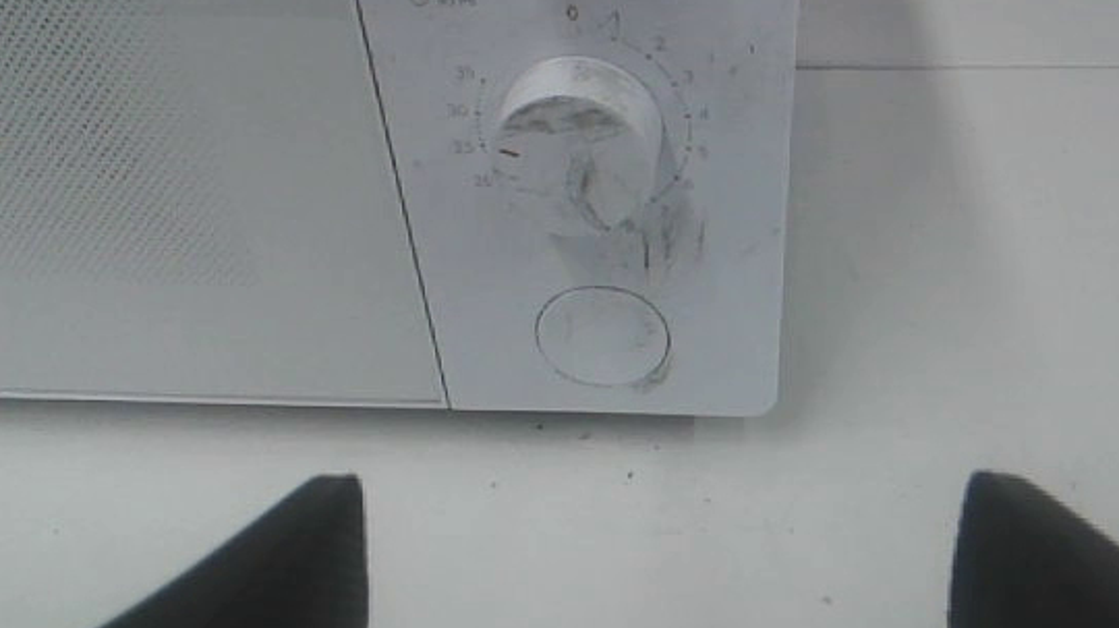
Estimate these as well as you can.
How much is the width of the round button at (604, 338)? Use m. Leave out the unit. 0.04
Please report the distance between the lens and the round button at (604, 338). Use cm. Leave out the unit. 28
